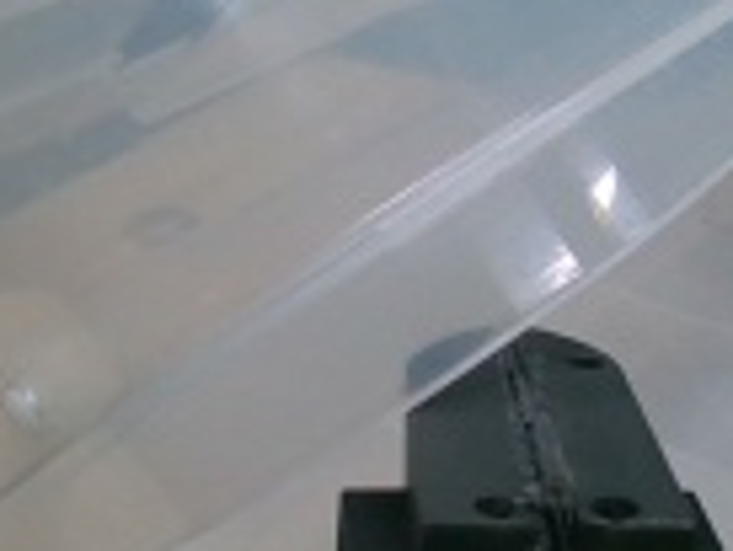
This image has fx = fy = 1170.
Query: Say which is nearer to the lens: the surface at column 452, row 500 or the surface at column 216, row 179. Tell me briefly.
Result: It's the surface at column 452, row 500.
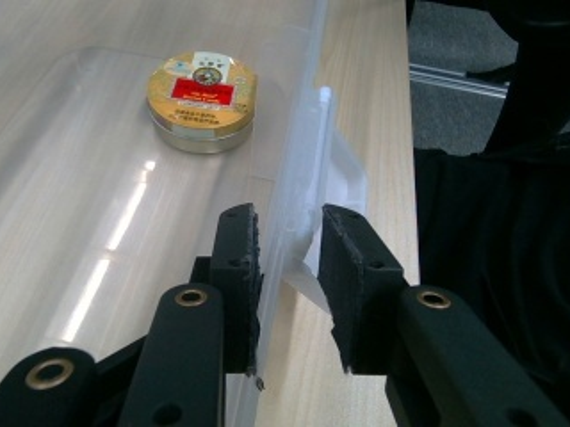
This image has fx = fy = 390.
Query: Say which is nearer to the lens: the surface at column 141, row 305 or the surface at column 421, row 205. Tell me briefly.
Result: It's the surface at column 141, row 305.
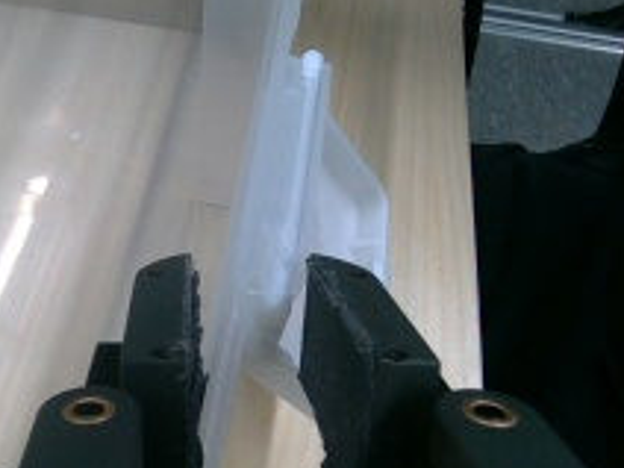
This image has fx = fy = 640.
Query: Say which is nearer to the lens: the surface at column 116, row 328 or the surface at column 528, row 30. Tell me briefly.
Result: It's the surface at column 116, row 328.
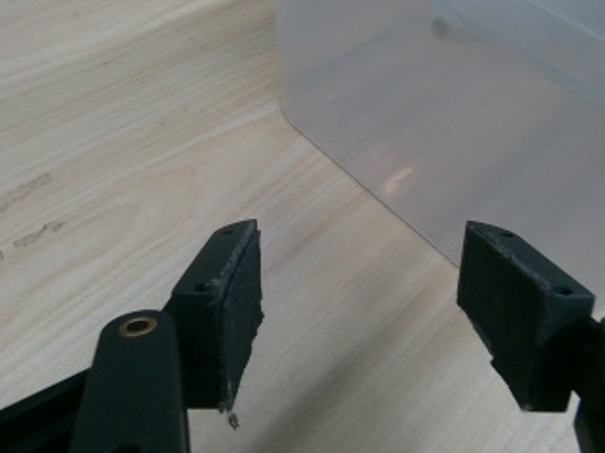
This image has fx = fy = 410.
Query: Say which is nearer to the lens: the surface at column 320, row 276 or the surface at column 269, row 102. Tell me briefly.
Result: It's the surface at column 320, row 276.
